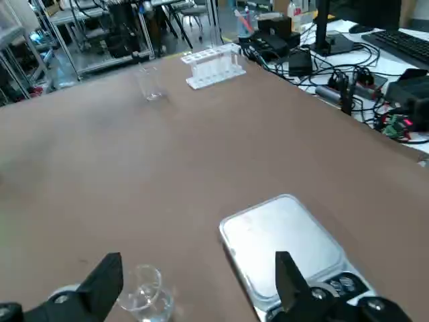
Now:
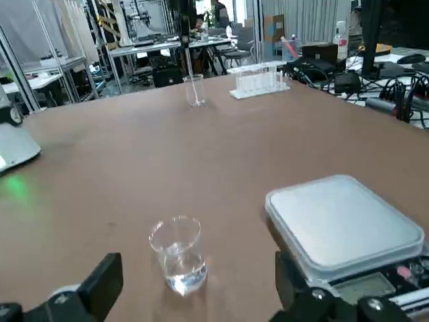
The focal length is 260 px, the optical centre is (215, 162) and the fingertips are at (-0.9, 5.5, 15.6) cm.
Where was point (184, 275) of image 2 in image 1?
[152, 318]
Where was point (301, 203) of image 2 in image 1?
[251, 230]
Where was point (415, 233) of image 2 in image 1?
[338, 254]
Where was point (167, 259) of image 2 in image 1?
[137, 301]
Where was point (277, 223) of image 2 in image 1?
[230, 252]
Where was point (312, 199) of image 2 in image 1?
[260, 224]
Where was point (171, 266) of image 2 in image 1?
[141, 309]
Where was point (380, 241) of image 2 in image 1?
[310, 266]
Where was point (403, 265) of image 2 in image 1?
[328, 284]
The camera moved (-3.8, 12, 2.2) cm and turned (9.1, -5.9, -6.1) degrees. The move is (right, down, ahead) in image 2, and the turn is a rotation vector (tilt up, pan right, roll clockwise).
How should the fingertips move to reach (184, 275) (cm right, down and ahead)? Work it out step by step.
Same point in image 1: (152, 318)
Lens distortion: small
With the camera's turn undone = (152, 318) rotated by (-9.1, 5.9, 6.1) degrees = (154, 368)
Shift in y = 368 - 275 = 93 px
Pixels from centre = 368 - 162 = 206 px
Depth = (focal length * move down - pixels from centre * move ahead) / shift = (260 * 12 - 206 * 2.2) / 93 = (3120 - 453.2) / 93 = 2666.8 / 93 = 28.7 cm
Right of the camera = (x - centre x) * depth / focal length = (184 - 215) * 28.7 / 260 = -3.4 cm
Down from the camera = (y - centre y) * depth / focal length = (275 - 162) * 28.7 / 260 = 12.5 cm
From the fingertips = (right, down, depth) - fingertips = (-3.4, 12.5, 28.7) - (-0.9, 5.5, 15.6) = (-2.5, 7.0, 13.1) cm
Between the fingers? no
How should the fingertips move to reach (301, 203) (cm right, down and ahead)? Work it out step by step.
Same point in image 1: (251, 230)
Lens distortion: small
With the camera's turn undone = (251, 230) rotated by (-9.1, 5.9, 6.1) degrees = (271, 284)
Shift in y = 284 - 203 = 81 px
Pixels from centre = 284 - 162 = 122 px
Depth = (focal length * move down - pixels from centre * move ahead) / shift = (260 * 12 - 122 * 2.2) / 81 = (3120 - 268.4) / 81 = 2851.6 / 81 = 35.2 cm
Right of the camera = (x - centre x) * depth / focal length = (301 - 215) * 35.2 / 260 = 11.6 cm
Down from the camera = (y - centre y) * depth / focal length = (203 - 162) * 35.2 / 260 = 5.6 cm
From the fingertips = (right, down, depth) - fingertips = (11.6, 5.6, 35.2) - (-0.9, 5.5, 15.6) = (12.5, 0.1, 19.6) cm
Between the fingers? no
